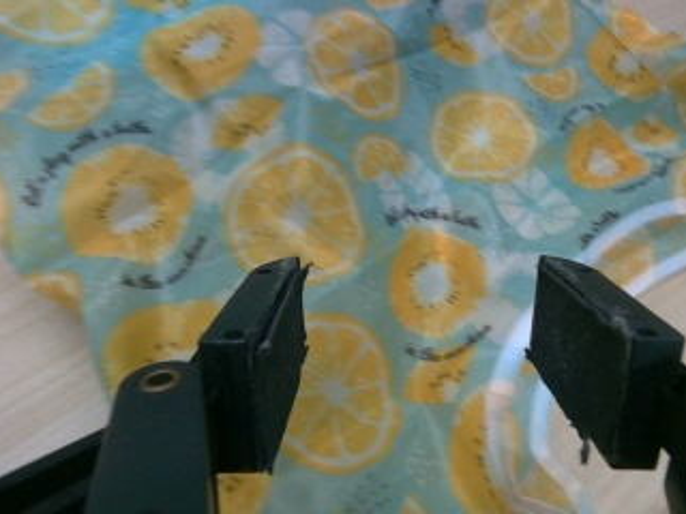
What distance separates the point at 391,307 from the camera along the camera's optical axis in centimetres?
18.4

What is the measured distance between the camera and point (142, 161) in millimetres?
179

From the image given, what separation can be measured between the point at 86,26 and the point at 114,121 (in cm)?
4.3

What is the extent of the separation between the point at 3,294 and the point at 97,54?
0.096m

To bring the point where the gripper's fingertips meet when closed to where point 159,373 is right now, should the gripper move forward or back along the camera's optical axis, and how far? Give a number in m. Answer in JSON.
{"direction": "back", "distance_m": 0.040}

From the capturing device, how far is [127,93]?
0.182 meters

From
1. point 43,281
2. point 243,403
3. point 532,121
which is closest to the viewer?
point 243,403

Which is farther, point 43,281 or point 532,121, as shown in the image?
point 532,121

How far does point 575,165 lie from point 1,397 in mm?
254

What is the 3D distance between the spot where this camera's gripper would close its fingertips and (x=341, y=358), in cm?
6.9

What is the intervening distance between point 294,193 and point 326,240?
0.023 meters

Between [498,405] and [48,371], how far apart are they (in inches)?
6.22

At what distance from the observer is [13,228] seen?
166 millimetres

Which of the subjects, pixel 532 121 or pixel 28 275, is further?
pixel 532 121

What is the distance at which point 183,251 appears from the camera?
174 millimetres

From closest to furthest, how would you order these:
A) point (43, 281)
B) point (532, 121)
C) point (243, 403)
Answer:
point (243, 403) → point (43, 281) → point (532, 121)

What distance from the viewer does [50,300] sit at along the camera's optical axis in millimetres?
180

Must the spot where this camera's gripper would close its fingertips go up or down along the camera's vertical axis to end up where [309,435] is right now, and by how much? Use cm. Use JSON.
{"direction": "down", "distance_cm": 5.3}

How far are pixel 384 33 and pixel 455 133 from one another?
0.185ft

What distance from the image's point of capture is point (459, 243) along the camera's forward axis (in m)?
0.199

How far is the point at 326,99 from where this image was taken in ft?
0.659

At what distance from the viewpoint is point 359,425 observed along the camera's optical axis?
16.2 centimetres

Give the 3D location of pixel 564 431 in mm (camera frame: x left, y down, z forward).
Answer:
(-82, 65, 165)

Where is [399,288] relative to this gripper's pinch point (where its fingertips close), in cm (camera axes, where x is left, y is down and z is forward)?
(-0.4, 0.5, 7.6)

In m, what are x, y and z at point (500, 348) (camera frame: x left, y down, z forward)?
(-0.062, 0.036, 0.179)

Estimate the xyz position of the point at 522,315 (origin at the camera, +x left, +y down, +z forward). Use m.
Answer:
(-0.074, 0.024, 0.186)
